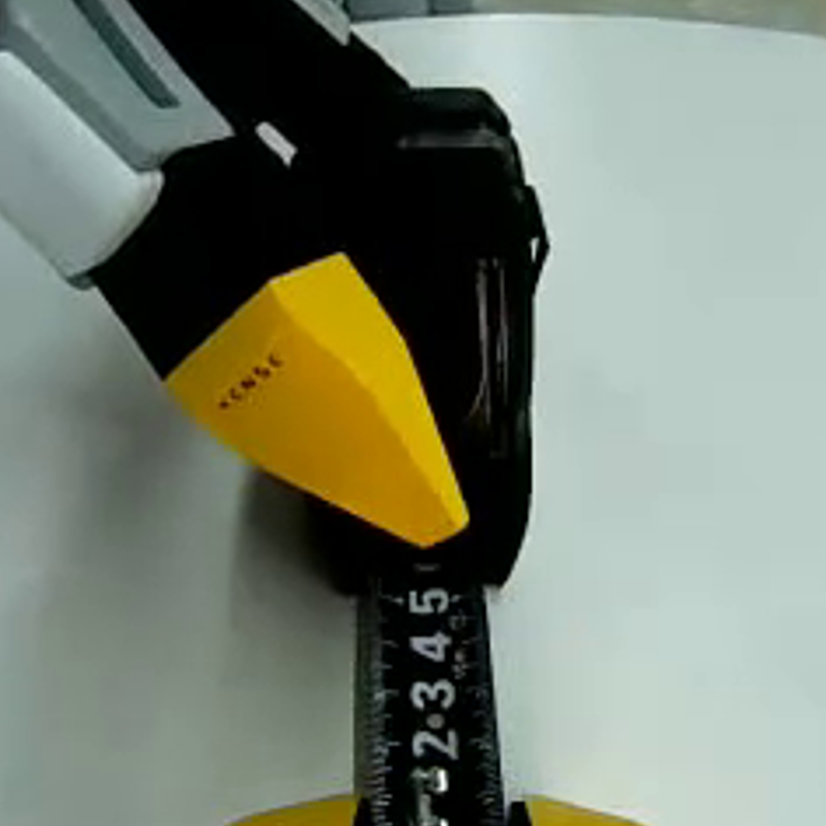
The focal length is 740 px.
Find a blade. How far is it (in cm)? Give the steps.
Position in the image: (428, 715)
Edge pixels: (377, 725), (496, 720)
Apparent size = √((496 − 377)² + (725 − 720)²) = 119 px
Actual size ≈ 2.0 cm
Depth = focal length × actual size ÷ apparent size = 740 × 2.0 ÷ 119 = 12.4 cm
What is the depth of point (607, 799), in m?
0.13
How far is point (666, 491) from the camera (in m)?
0.17
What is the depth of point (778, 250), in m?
0.24
